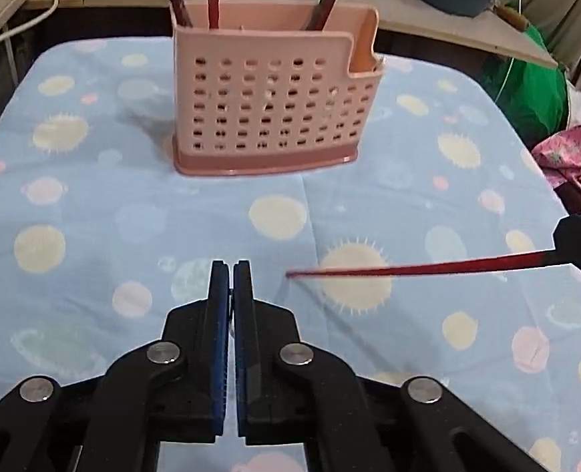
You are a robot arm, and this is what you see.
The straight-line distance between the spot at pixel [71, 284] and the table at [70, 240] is 4 centimetres.
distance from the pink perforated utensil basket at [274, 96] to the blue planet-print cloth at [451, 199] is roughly 22 centimetres
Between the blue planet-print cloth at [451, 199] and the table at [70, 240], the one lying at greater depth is the blue planet-print cloth.
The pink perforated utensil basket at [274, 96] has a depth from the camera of 32 centimetres.
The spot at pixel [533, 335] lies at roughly 33 centimetres from the camera.
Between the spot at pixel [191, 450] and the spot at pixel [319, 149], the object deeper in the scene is the spot at pixel [319, 149].
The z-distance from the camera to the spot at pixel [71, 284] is 28 centimetres.
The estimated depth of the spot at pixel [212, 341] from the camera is 9 centimetres.
